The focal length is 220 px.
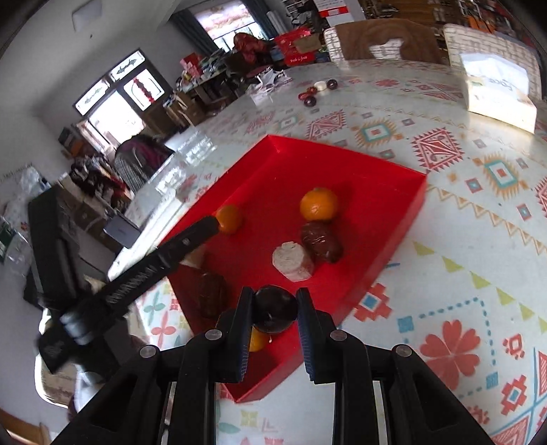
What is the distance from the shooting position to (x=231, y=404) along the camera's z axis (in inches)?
5.44

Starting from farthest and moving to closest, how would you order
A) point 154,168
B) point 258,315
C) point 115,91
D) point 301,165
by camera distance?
point 115,91
point 154,168
point 301,165
point 258,315

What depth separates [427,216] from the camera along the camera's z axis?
0.164m

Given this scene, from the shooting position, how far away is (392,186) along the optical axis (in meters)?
0.193

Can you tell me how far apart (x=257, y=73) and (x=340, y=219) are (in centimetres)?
339.1

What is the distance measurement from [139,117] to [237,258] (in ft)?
17.183

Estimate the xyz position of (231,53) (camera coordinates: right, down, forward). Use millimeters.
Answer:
(-664, -2755, 2687)

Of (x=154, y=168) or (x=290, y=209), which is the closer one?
(x=290, y=209)

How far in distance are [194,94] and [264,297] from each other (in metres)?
4.690

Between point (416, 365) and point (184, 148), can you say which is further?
point (184, 148)

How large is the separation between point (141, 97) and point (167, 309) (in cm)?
538.5

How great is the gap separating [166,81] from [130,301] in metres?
5.636

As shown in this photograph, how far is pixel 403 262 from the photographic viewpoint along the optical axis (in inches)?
6.03

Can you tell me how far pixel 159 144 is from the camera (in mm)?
1144

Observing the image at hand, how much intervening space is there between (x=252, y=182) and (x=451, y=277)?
0.883ft

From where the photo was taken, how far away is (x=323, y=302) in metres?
0.163

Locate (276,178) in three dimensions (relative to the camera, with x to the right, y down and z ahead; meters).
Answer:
(0.004, -0.060, 0.289)

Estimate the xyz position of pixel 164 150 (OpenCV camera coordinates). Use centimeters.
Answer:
(-66.2, -45.1, 115.7)

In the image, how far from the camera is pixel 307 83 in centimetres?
51.4

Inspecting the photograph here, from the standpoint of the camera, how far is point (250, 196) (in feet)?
0.951

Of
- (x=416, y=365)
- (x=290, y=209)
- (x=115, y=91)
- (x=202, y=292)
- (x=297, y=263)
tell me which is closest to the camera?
(x=416, y=365)

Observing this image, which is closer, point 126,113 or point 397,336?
point 397,336

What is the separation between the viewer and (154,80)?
3.672 metres
